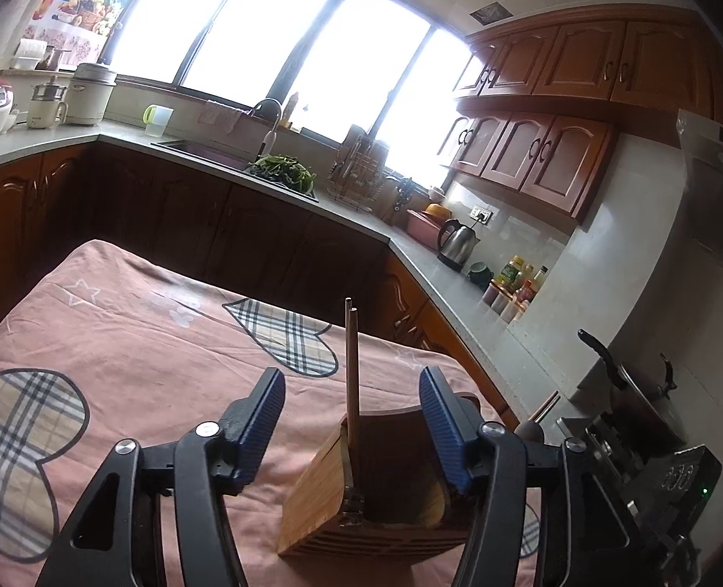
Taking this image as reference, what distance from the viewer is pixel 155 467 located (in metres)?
0.06

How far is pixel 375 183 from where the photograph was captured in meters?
1.57

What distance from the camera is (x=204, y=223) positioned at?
109.6 centimetres

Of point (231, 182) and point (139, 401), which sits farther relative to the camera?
point (231, 182)

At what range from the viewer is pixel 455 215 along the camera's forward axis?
1.86 metres

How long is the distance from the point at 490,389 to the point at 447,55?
7.101 ft

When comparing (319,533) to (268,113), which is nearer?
(319,533)

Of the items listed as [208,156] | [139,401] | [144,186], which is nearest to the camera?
[139,401]

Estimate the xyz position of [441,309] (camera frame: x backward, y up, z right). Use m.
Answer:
(-0.866, -0.046, 0.238)

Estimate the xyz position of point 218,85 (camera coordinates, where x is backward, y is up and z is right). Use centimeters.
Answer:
(-138.2, 131.6, -88.0)

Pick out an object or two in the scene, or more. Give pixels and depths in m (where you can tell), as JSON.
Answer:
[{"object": "pink cloth", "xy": [136, 345], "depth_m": 0.274}, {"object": "chopsticks", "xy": [350, 360]}, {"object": "wooden holder", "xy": [315, 491], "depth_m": 0.169}]

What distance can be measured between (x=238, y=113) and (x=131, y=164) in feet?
2.31

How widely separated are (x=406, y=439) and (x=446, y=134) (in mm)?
1919

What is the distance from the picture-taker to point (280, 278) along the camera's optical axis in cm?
130.2

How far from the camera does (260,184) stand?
42.45 inches

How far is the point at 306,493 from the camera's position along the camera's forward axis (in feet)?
0.60

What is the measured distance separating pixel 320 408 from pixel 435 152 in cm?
182.6

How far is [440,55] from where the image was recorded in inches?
61.65
